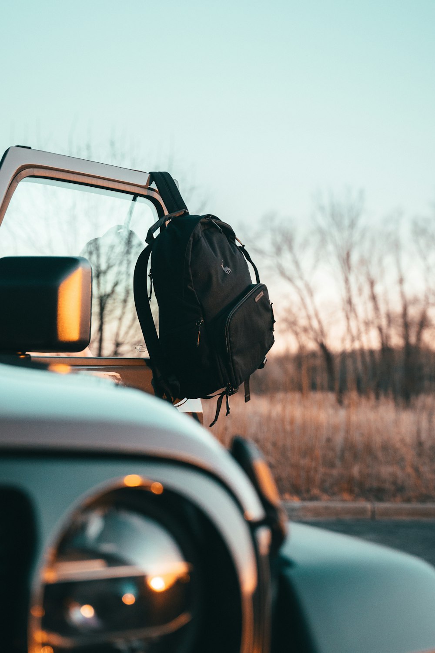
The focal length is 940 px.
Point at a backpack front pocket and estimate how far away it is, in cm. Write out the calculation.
Location: (249, 333)
Edges: (236, 386), (259, 283)
Span in pixels = √((259 − 236)² + (386 − 283)²) = 106 px
True span ≈ 25.8 cm
Distance = focal length × true span / span in pixels = 940 × 25.8 / 106 = 228.8 cm
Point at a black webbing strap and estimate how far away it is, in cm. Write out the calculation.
Location: (151, 329)
Edges: (141, 252), (168, 399)
Span in pixels = √((168 − 141)² + (399 − 252)²) = 149 px
True span ≈ 37.0 cm
Distance = focal length × true span / span in pixels = 940 × 37.0 / 149 = 233.4 cm
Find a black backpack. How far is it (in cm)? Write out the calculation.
Location: (200, 304)
Edges: (167, 172), (214, 423)
Span in pixels = √((214 − 167)² + (423 − 172)²) = 255 px
True span ≈ 60.9 cm
Distance = focal length × true span / span in pixels = 940 × 60.9 / 255 = 224.5 cm
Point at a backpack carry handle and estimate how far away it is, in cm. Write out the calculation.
Location: (162, 223)
Edges: (145, 239), (183, 208)
Span in pixels = √((183 − 145)² + (239 − 208)²) = 49 px
True span ≈ 11.9 cm
Distance = focal length × true span / span in pixels = 940 × 11.9 / 49 = 228.3 cm
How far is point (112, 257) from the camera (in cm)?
241.4
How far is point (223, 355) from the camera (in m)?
2.246
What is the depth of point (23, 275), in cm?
164.2
